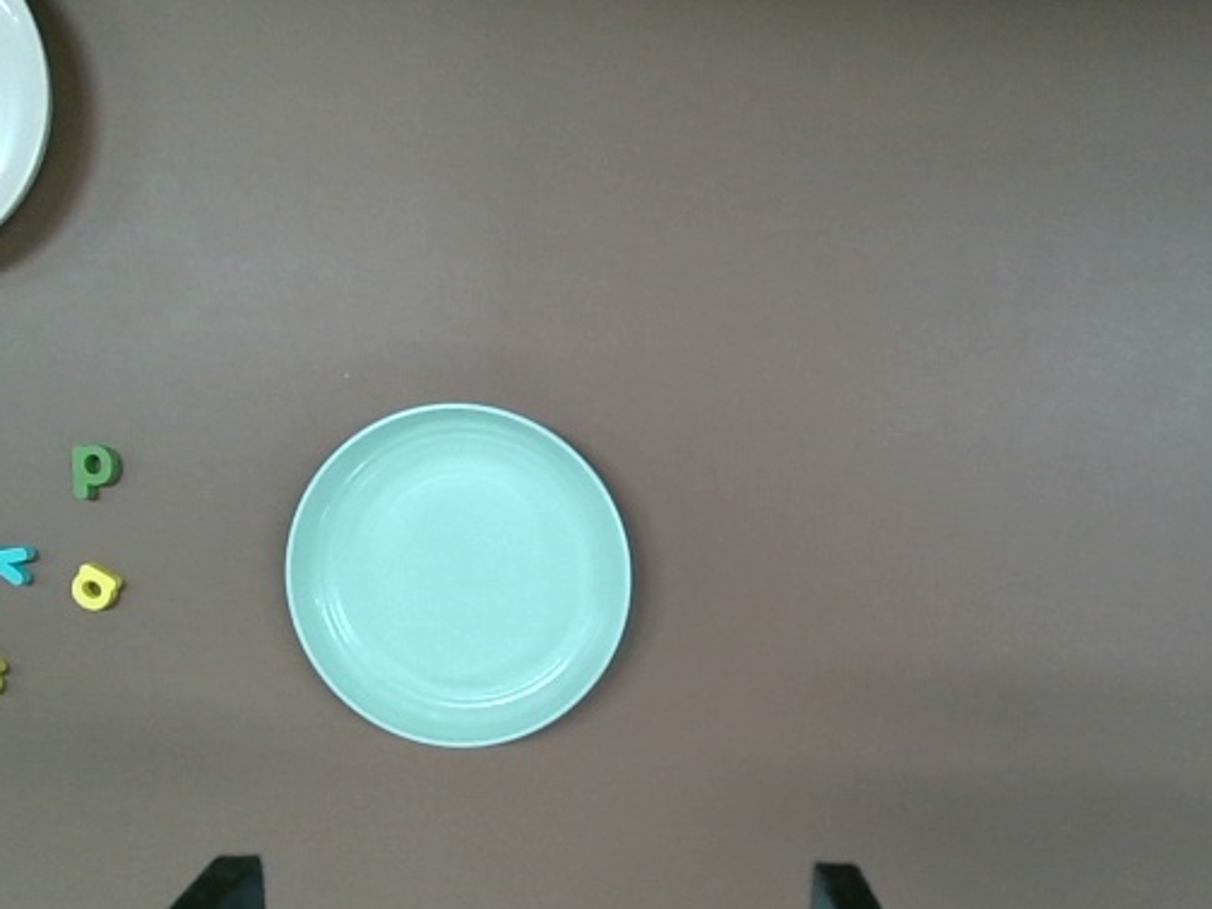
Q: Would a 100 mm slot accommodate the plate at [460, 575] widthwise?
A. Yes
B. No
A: B
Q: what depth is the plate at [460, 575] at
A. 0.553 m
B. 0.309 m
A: A
